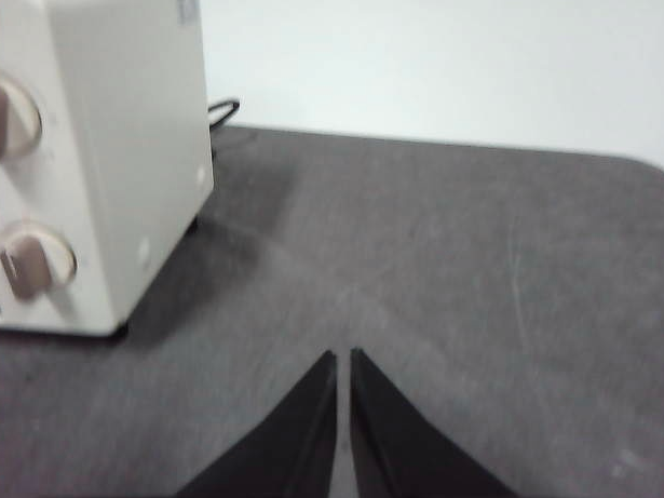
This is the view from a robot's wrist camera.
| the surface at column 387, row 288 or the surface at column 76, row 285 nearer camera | The surface at column 76, row 285 |
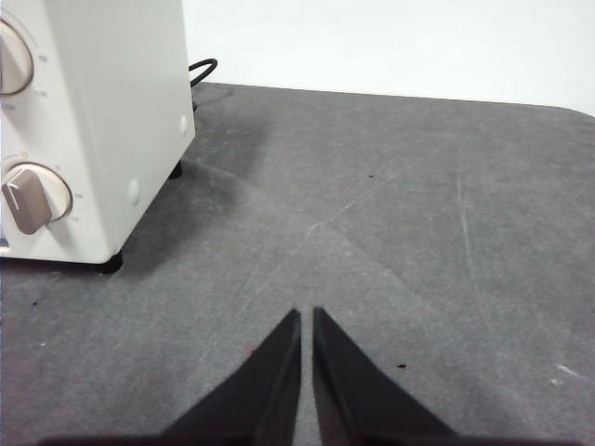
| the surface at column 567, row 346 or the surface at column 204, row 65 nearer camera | The surface at column 567, row 346 |
